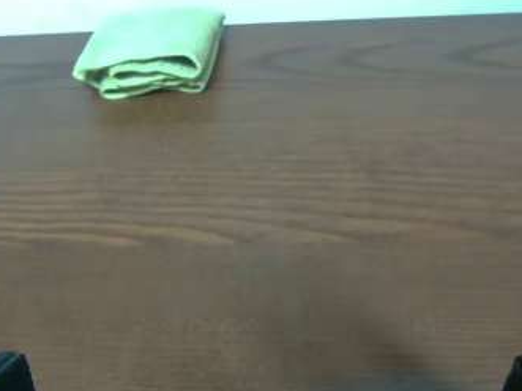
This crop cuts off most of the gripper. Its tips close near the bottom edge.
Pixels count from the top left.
* **forward reach from the jaw tips to the green cloth at column 152, row 48:** 404 millimetres
* **the green cloth at column 152, row 48 offset from gripper (L/R):** Left 100 millimetres
